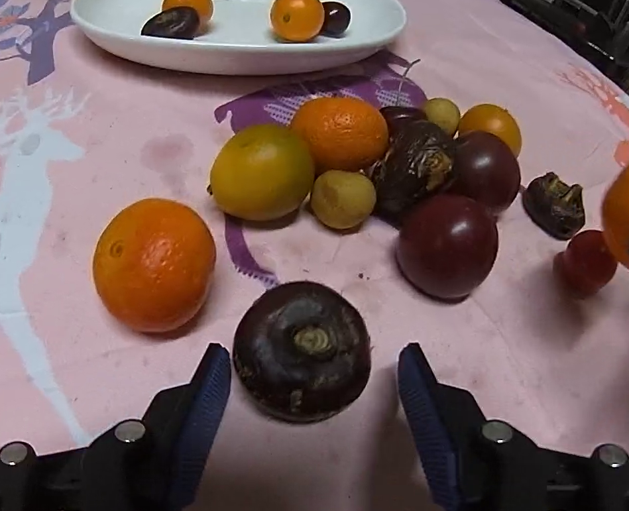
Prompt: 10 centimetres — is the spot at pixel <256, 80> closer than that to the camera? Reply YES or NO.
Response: NO

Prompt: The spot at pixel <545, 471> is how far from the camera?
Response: 6.1 centimetres

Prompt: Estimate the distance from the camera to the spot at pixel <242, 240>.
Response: 15.9 centimetres

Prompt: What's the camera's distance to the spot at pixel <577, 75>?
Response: 33.4 centimetres

